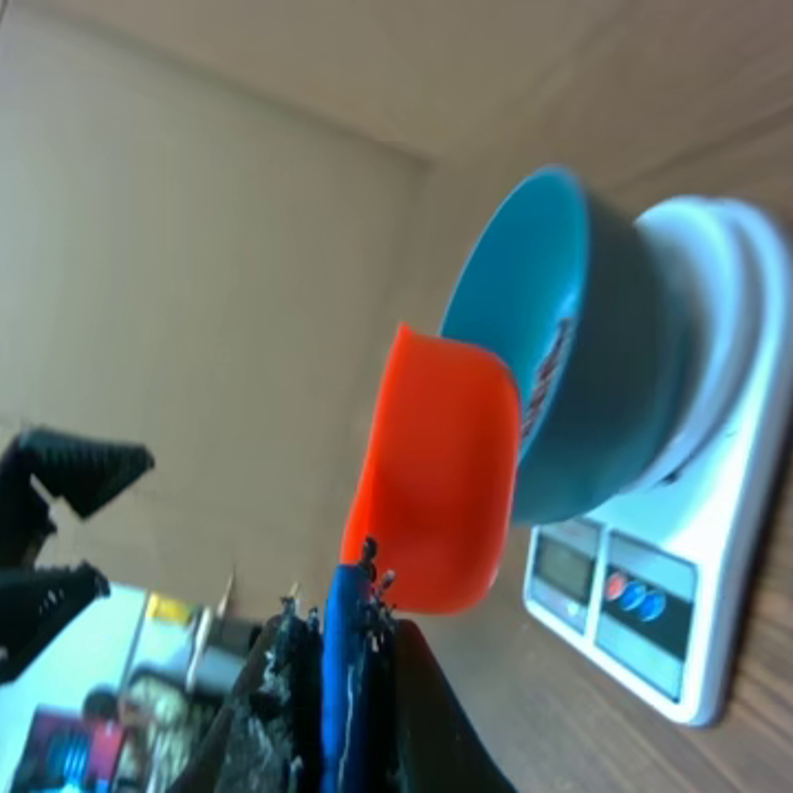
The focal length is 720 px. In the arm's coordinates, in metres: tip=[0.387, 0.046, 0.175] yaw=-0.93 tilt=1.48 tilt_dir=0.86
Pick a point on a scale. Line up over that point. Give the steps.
Scale: at (639, 569)
Where the gripper would land: right of the picture
Error right in the picture ~ -0.106 m
Error up in the picture ~ 0.144 m
Picture right, in the arm's axes = (cos(yaw), sin(yaw)) = (cos(-0.93), sin(-0.93)) = (0.598, -0.802)
Picture up, in the arm's axes = (-sin(yaw), cos(yaw)) = (0.802, 0.598)
Move = error right * picture right + error up * picture up = -0.106 * (0.598, -0.802) + 0.144 * (0.802, 0.598) = (0.052, 0.171) m
New position = tip + move = (0.387, 0.046) + (0.052, 0.171) = (0.439, 0.217) m
Distance to move = sqrt(0.052**2 + 0.171**2) = 0.179 m
Lined up to begin with (within 0.02 m)? 0.179 >= 0.02, so no
